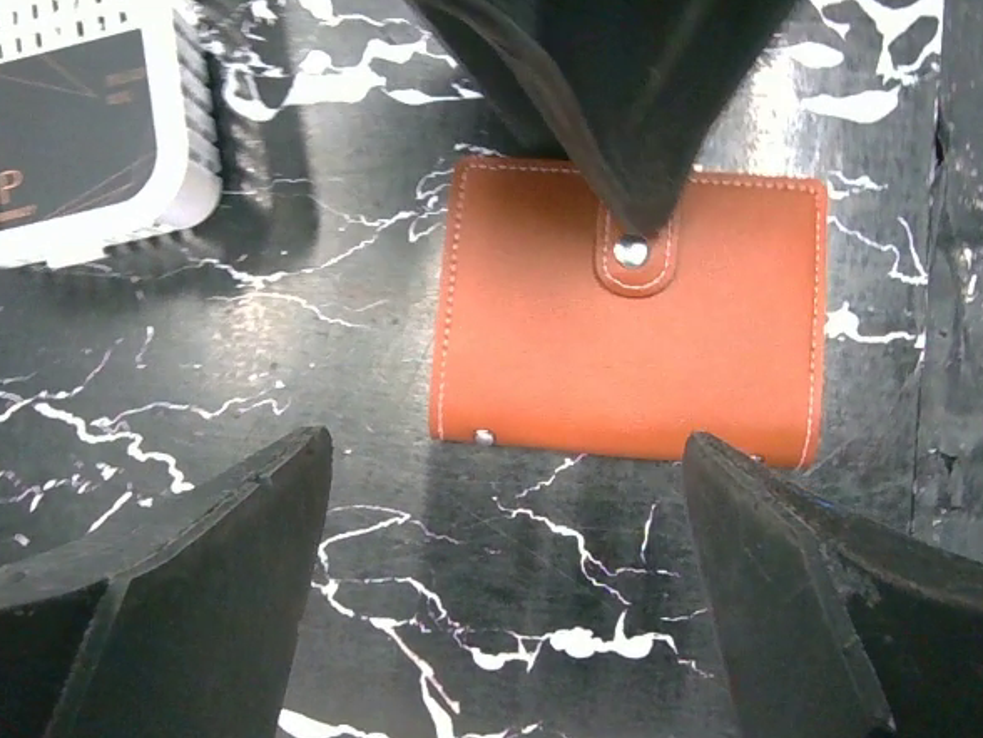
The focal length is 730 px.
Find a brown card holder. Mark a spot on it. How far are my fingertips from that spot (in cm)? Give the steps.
Where the fingertips would meet: at (501, 446), depth ≈ 14.9 cm
Brown card holder: at (602, 357), depth ≈ 19.6 cm
Ahead = object depth - fingertip depth = 19.6 - 14.9 = 4.7 cm
Right of the fingertips ≈ 2.6 cm
Down from the fingertips ≈ -1.8 cm
Total distance = √(ahead² + right² + down²) = √(4.7² + 2.6² + (-1.8)²) = 5.7 cm
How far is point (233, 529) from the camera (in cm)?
10.0
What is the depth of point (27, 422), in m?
0.230
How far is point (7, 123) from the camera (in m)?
0.224
